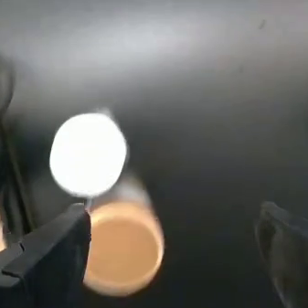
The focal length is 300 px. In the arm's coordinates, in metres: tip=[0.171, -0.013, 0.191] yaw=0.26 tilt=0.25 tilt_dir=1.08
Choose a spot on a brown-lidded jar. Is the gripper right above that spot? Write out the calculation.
Brown-lidded jar: at (122, 247)
Spot straight below the gripper: (122, 156)
Offset right in the picture ≈ -0.012 m
Offset up in the picture ≈ -0.044 m
Picture right, in the arm's axes = (cos(yaw), sin(yaw)) = (cos(0.26), sin(0.26)) = (0.966, 0.257)
Picture up, in the arm's axes = (-sin(yaw), cos(yaw)) = (-0.257, 0.966)
Move = offset right × picture right + offset up × picture up = -0.012 × (0.966, 0.257) + (-0.044) × (-0.257, 0.966) = (0.000, -0.046) m
Target = tip + move = (0.171, -0.013) + (0.000, -0.046) = (0.171, -0.059) m
Length of the move = √(0.000² + (-0.046)²) = 0.046 m
Lined up (within 0.02 m)? 0.046 ≥ 0.02, so no
